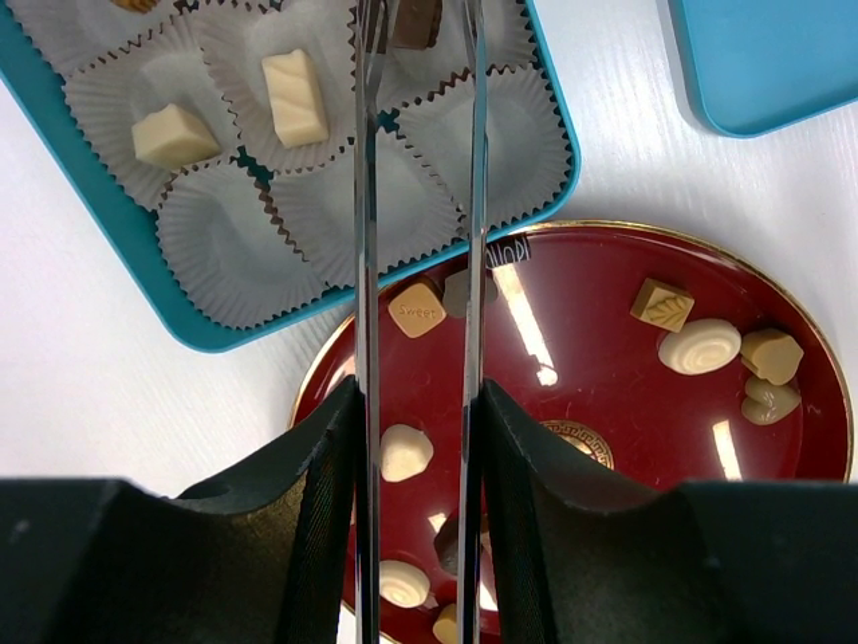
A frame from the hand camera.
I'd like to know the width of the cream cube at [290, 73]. roughly 2.1cm
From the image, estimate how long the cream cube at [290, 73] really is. roughly 3.7cm
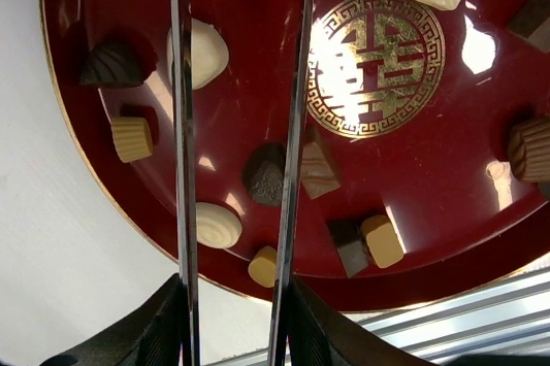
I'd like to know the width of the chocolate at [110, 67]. roughly 2.4cm
